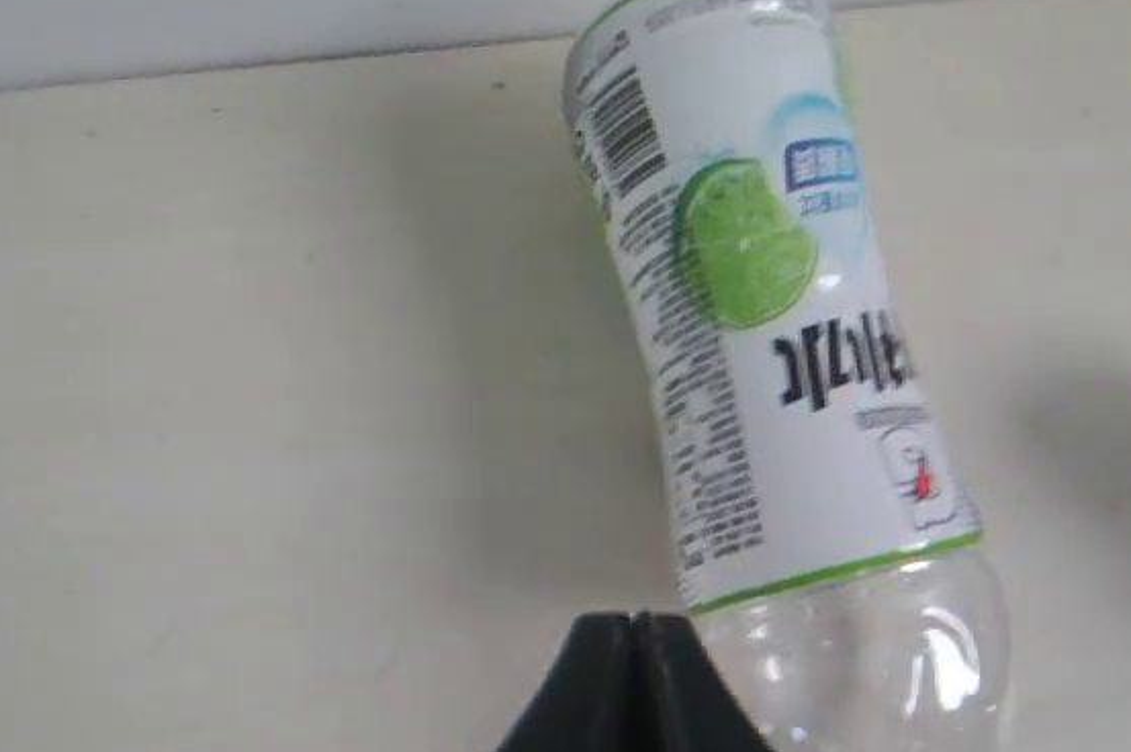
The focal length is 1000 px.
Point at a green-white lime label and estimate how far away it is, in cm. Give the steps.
Location: (706, 92)
Endpoints: (633, 308), (875, 247)
Span in the image = sqrt((875 - 633)^2 + (308 - 247)^2) = 250 px
True span ≈ 5.6 cm
Depth = focal length * true span / span in the image = 1000 * 5.6 / 250 = 22.4 cm
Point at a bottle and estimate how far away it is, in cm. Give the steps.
Location: (843, 589)
Endpoints: (671, 511), (939, 436)
Span in the image = sqrt((939 - 671)^2 + (511 - 436)^2) = 278 px
True span ≈ 6.0 cm
Depth = focal length * true span / span in the image = 1000 * 6.0 / 278 = 21.6 cm
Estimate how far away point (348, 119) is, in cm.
29.2
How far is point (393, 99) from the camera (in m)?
0.29
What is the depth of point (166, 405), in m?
0.27
